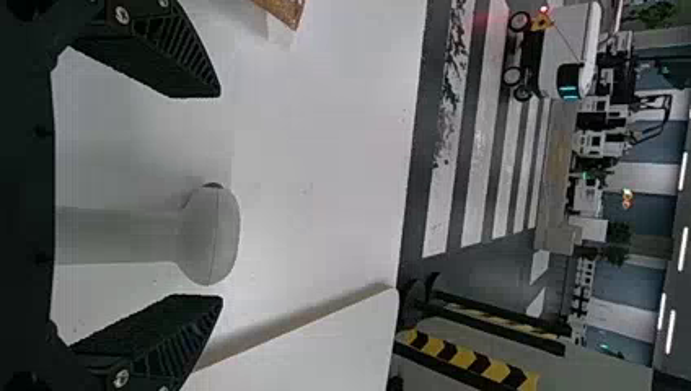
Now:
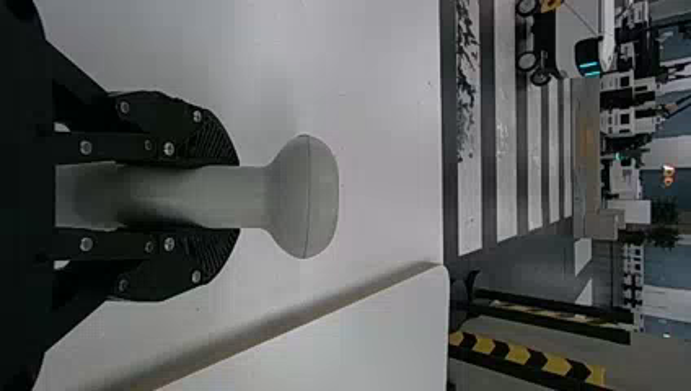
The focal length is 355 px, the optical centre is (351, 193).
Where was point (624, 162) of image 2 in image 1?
[590, 181]
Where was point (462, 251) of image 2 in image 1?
[425, 254]
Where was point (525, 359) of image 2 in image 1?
[470, 362]
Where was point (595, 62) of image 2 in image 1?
[574, 87]
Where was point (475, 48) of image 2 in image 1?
[464, 58]
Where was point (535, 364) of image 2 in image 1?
[477, 368]
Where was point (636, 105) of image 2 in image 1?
[608, 129]
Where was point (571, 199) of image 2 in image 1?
[536, 212]
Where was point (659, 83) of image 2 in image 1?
[630, 111]
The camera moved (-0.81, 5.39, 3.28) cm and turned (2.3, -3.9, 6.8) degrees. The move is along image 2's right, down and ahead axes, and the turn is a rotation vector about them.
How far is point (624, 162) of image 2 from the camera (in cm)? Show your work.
Same point in image 1: (590, 181)
Lens distortion: small
Corrected for the turn = (590, 181) rotated by (-2.3, 3.9, -6.8) degrees = (624, 164)
Disparity in y = 164 - 162 = 2 px, too small to triangulate
Depth ≈ 754.3 cm
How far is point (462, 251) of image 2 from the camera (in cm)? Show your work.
Same point in image 1: (425, 254)
Lens distortion: small
Corrected for the turn = (425, 254) rotated by (-2.3, 3.9, -6.8) degrees = (459, 259)
Disparity in y = 259 - 251 = 8 px, too small to triangulate
Depth ≈ 237.2 cm
